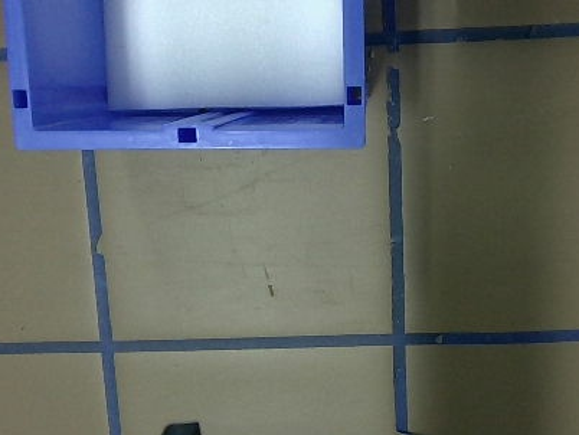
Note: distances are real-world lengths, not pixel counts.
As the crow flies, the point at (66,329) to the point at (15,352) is 52 mm.
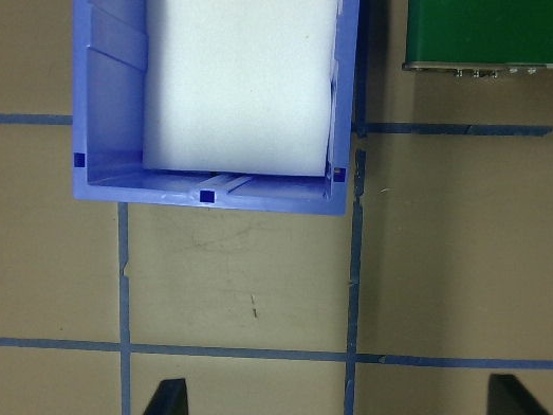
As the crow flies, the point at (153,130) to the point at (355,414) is 361 mm.
